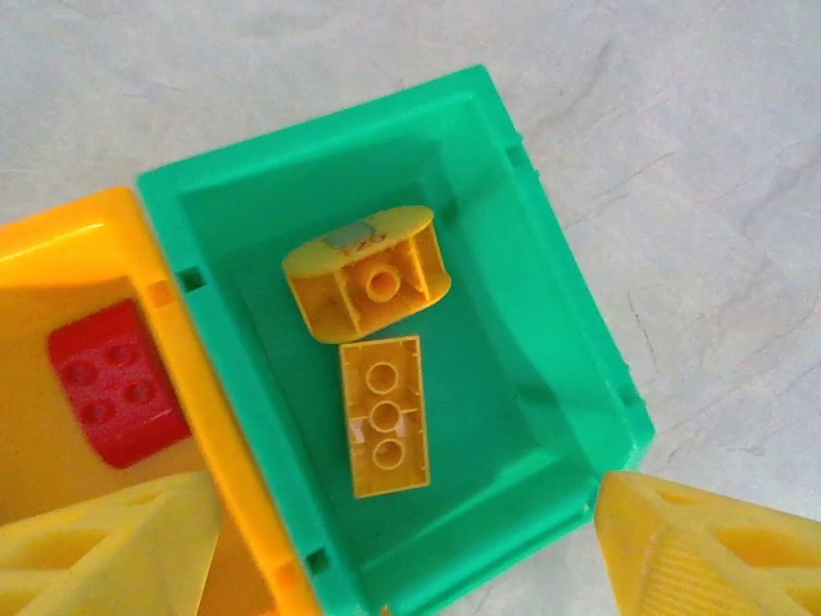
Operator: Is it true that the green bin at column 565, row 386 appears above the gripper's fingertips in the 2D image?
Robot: Yes.
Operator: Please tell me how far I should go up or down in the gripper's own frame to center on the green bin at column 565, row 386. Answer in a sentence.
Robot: You'd move 4.0 centimetres down.
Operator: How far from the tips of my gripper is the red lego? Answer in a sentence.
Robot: I'd put it at 14.7 centimetres.
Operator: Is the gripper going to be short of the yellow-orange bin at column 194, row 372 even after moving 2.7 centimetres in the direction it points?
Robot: Yes.
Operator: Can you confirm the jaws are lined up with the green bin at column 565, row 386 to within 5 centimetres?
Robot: No.
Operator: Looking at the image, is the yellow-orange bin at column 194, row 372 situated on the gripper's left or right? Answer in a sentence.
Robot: For the yellow-orange bin at column 194, row 372, it's left.
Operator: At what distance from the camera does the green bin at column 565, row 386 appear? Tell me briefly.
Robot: Roughly 19.5 centimetres from the viewpoint.
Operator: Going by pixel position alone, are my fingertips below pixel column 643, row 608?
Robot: No.
